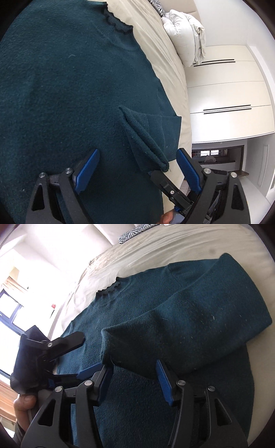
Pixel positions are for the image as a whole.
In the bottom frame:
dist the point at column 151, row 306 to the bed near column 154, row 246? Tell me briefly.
Straight line: 35.4 centimetres.
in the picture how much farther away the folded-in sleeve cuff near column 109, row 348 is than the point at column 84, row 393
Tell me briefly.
About 5.0 centimetres further away.
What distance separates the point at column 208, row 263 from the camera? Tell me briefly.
Around 14.9 centimetres.
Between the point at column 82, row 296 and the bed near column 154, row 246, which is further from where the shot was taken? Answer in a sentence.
The point at column 82, row 296 is further.
